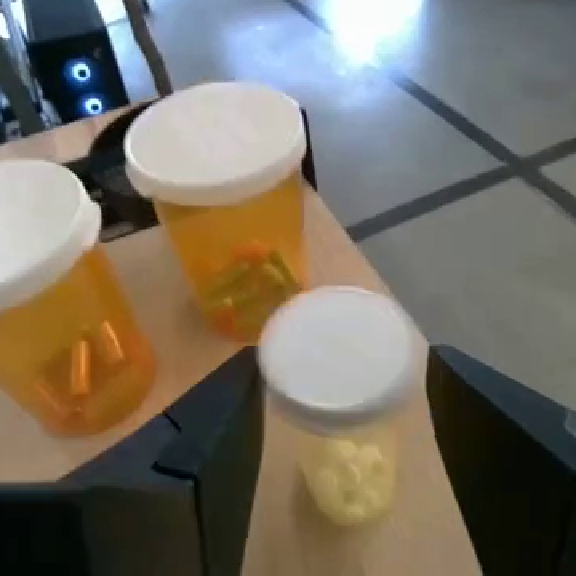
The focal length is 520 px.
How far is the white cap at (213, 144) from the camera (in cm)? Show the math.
Physical size ≈ 4.7 cm
Opposite edges: (125, 150), (304, 138)
Size in pixels = √((304 − 125)² + (150 − 138)²) = 179 px
Depth = focal length × physical size ÷ size in pixels = 520 × 4.7 ÷ 179 = 13.7 cm
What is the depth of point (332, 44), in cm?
256.9
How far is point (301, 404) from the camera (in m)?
0.09
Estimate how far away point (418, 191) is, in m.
1.75
